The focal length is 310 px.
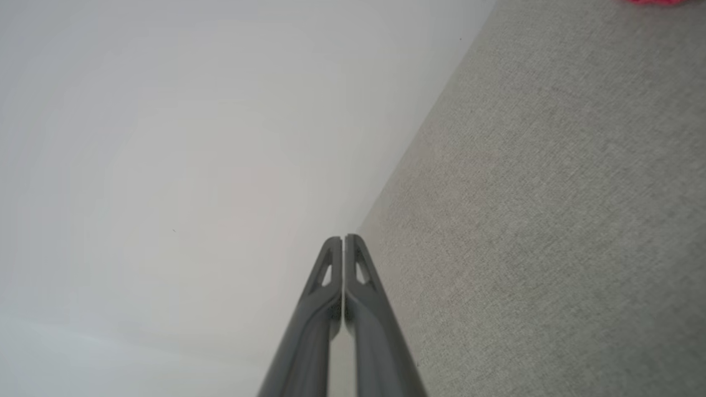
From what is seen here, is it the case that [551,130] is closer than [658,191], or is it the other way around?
[658,191]

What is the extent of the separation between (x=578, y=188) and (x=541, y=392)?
106 millimetres

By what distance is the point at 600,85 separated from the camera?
0.568ft

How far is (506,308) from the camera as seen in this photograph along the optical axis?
185 mm

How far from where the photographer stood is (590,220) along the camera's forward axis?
15.7 centimetres

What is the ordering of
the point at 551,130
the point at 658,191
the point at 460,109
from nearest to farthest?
1. the point at 658,191
2. the point at 551,130
3. the point at 460,109

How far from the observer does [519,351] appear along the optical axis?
171mm

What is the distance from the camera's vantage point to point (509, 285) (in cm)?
18.7

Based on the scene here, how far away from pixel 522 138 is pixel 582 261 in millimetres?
94

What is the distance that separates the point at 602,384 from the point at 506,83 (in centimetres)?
21.2

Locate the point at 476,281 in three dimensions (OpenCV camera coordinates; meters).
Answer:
(0.082, 0.055, 0.211)

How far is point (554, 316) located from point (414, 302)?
12.0 centimetres

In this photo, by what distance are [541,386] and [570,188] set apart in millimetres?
103

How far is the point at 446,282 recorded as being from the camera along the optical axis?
236mm

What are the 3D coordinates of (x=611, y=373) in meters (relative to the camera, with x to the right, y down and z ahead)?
(0.109, 0.074, 0.132)

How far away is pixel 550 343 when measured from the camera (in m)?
0.158

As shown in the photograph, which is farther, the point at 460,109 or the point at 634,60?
the point at 460,109

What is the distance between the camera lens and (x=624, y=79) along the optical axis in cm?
16.1

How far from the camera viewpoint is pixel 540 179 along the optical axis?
0.190 metres

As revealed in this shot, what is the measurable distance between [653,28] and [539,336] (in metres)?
0.169

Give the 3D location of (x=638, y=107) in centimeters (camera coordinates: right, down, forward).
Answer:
(13.9, -4.4, 15.1)

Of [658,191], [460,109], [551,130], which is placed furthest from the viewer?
[460,109]
